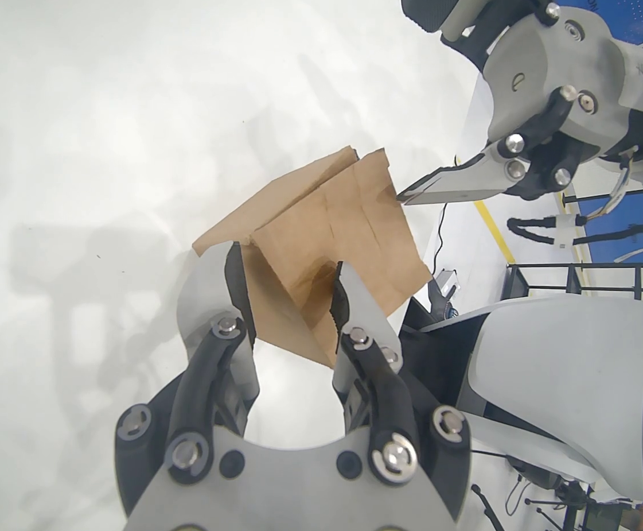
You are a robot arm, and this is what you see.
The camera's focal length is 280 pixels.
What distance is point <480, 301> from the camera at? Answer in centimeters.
Roughly 186.1 centimeters
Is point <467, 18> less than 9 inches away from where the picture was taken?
Yep
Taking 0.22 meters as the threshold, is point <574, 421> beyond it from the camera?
Yep
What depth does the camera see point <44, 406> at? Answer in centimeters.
Roughly 11.3 centimeters
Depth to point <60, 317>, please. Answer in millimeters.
Roughly 119 millimeters
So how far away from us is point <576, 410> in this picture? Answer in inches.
Roughly 11.7 inches
